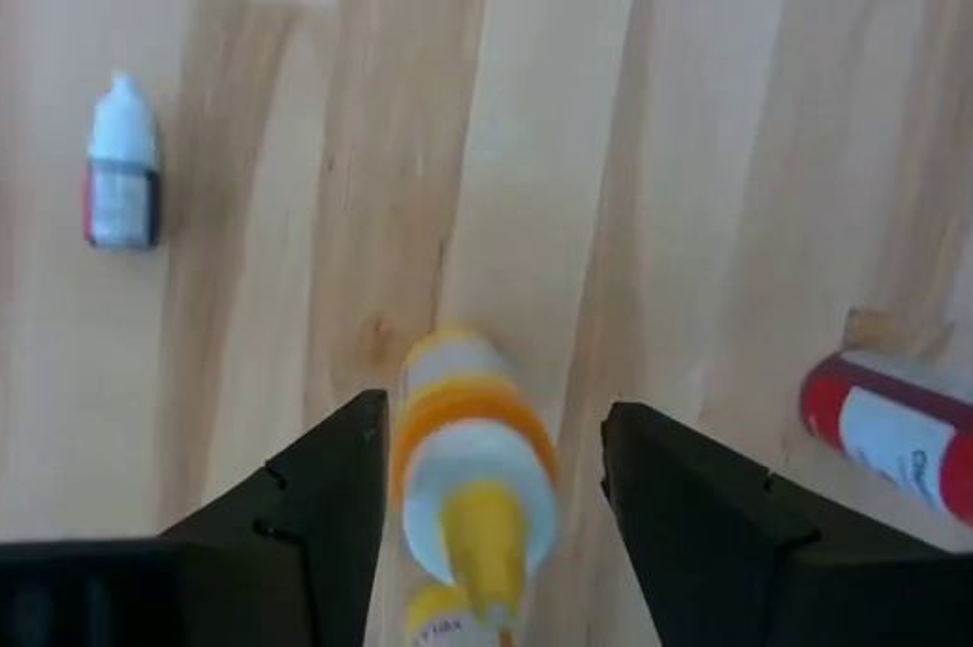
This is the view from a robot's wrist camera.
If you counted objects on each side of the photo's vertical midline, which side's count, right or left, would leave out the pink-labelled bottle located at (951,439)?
left
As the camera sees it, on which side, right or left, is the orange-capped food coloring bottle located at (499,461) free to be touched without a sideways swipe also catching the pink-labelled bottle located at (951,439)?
left
